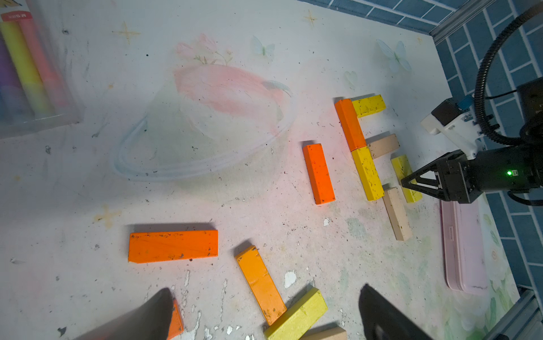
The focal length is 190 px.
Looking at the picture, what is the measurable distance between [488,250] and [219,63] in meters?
0.721

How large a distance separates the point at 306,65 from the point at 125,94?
0.287m

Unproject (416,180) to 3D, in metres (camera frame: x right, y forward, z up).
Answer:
(0.276, 0.349, 0.001)

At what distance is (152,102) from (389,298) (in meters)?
0.457

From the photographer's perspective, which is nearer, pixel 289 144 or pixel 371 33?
pixel 289 144

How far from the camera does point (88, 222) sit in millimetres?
195

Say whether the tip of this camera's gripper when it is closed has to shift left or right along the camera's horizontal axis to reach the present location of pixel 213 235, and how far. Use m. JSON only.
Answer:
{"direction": "left", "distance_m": 0.062}

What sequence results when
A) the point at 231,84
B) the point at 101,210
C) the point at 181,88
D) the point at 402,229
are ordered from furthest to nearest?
the point at 402,229, the point at 231,84, the point at 181,88, the point at 101,210

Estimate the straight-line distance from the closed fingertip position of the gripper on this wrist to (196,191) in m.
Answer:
0.172

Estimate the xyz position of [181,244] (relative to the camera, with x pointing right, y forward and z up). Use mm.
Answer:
(-93, 212, -66)

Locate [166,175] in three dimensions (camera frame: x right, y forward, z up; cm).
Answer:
(-11.9, 22.9, 0.6)

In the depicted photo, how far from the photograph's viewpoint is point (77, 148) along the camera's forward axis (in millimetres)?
202

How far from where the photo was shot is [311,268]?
0.914 ft

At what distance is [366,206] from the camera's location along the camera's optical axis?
13.38 inches

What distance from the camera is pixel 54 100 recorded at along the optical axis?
0.195 meters

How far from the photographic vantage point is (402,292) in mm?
336

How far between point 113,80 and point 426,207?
1.891 ft

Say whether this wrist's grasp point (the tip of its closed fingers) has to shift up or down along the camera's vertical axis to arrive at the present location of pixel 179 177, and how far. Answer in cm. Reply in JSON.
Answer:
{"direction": "up", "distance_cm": 5.4}

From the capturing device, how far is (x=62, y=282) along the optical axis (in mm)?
180

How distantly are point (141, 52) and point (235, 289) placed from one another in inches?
12.00

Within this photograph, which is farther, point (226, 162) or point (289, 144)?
point (289, 144)

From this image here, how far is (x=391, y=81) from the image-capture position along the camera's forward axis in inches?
17.30

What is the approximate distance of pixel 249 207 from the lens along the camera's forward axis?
26.0 centimetres

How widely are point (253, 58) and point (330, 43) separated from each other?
18.5 cm

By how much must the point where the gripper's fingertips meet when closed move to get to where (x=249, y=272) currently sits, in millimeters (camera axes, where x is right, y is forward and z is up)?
(-20, 139, -55)

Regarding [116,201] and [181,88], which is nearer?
[116,201]

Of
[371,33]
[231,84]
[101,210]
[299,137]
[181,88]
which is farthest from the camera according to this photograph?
[371,33]
